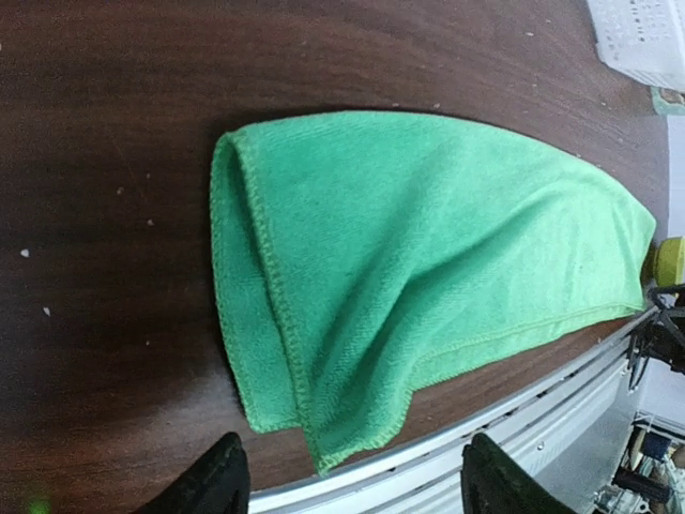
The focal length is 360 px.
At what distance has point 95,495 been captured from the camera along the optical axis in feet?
0.363

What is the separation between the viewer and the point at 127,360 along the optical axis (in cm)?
11.7

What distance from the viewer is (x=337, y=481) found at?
0.178 metres

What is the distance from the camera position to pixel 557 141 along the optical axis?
24.6 centimetres

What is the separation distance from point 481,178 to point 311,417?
152 millimetres

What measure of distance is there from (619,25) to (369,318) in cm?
39.6

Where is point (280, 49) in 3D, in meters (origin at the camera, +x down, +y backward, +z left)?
(-0.091, -0.130, 0.029)

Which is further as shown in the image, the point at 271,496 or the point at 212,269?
the point at 271,496

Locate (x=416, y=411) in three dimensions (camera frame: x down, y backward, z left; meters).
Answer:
(0.086, -0.201, -0.039)

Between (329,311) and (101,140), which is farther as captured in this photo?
(329,311)

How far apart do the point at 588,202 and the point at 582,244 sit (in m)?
0.039

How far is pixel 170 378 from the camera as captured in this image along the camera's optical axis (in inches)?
4.99

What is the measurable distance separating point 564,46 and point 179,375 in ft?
1.241

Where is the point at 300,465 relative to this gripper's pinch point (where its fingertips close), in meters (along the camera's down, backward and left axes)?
(0.048, -0.071, 0.027)

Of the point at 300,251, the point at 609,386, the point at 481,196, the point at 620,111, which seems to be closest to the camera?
the point at 300,251

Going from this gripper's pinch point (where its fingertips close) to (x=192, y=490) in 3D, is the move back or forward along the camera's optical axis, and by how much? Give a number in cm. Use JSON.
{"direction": "back", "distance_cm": 3.1}

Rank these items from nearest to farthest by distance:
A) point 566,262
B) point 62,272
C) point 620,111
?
1. point 62,272
2. point 566,262
3. point 620,111

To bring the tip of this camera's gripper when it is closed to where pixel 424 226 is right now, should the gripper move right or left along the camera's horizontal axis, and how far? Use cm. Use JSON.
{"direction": "right", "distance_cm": 3.3}

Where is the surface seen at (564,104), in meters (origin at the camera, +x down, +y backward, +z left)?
(-0.139, -0.249, -0.182)

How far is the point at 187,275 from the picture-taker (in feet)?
0.414

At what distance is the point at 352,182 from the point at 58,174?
4.60 inches

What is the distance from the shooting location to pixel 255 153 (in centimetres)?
12.2

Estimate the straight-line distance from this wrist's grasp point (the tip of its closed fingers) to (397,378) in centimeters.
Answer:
5.4

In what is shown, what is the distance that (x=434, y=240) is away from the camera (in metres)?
0.174

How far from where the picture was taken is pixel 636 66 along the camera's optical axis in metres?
0.254

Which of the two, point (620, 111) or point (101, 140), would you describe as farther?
point (620, 111)

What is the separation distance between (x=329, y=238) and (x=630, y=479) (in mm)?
1118
